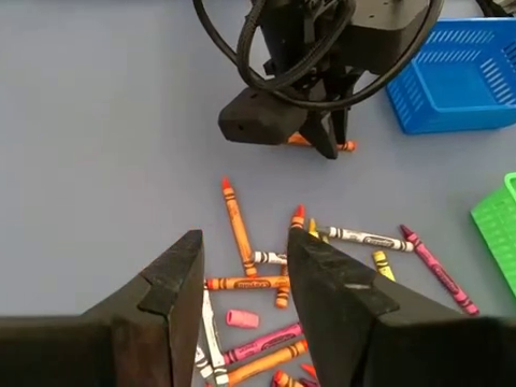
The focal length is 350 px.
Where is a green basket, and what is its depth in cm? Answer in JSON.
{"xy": [510, 215], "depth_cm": 29.0}
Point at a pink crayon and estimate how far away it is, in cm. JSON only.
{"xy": [421, 251], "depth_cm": 30.9}
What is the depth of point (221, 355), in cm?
25.3
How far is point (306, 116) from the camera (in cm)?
29.5
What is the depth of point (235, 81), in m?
0.37
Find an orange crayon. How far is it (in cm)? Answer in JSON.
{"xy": [228, 191], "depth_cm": 31.1}
